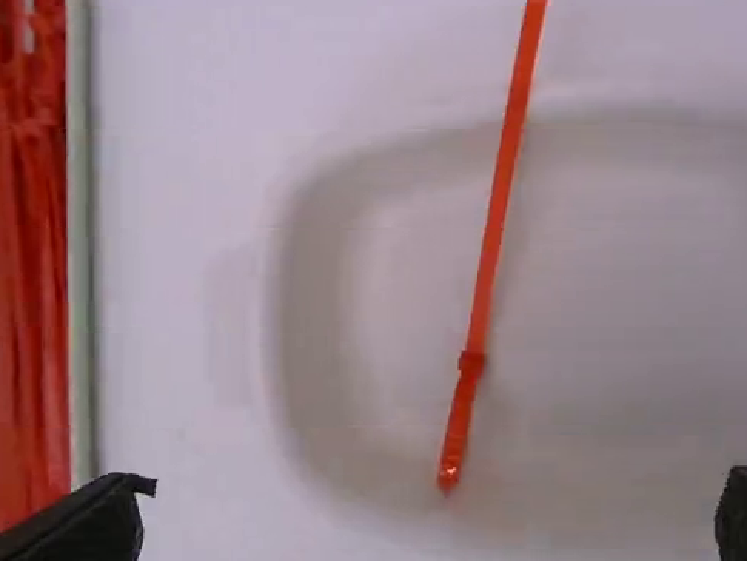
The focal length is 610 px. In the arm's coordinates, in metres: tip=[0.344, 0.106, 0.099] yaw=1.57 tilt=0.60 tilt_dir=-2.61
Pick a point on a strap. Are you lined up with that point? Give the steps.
Strap: pixel (475, 355)
Where the gripper would land if lowered vertically: (557, 399)
Gap right in the image ≈ -0.031 m
Gap up in the image ≈ 0.016 m
Image right, in the arm's axes = (cos(yaw), sin(yaw)) = (cos(1.57), sin(1.57)) = (0.001, 1.000)
Image up, in the arm's axes = (-sin(yaw), cos(yaw)) = (-1.000, 0.001)
Move = gap right × image right + gap up × image up = -0.031 × (0.001, 1.000) + 0.016 × (-1.000, 0.001) = (-0.016, -0.031) m
New position = tip + move = (0.344, 0.106) + (-0.016, -0.031) = (0.328, 0.075) m
Distance to move = √((-0.016)² + (-0.031)²) = 0.035 m
Lined up (within 0.02 m)? 0.035 ≥ 0.02, so no
